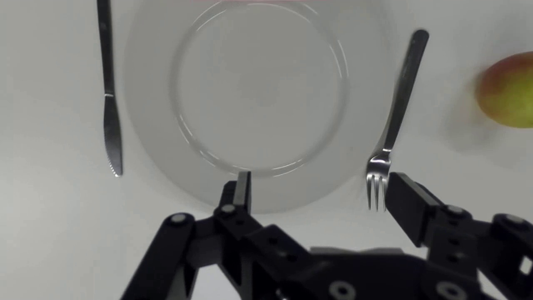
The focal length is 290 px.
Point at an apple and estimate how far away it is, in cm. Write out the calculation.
Position in the image: (508, 91)
Opposite edges: (504, 58), (504, 124)
Span in the image = 124 - 58 = 66 px
Actual span ≈ 6.2 cm
Depth = focal length × actual span / span in the image = 290 × 6.2 / 66 = 27.2 cm
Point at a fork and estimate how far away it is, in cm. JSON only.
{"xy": [395, 118], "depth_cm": 31.1}
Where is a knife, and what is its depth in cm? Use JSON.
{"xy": [108, 87], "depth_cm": 29.7}
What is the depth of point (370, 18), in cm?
26.4
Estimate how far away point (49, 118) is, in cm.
30.7
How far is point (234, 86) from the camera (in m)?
0.292
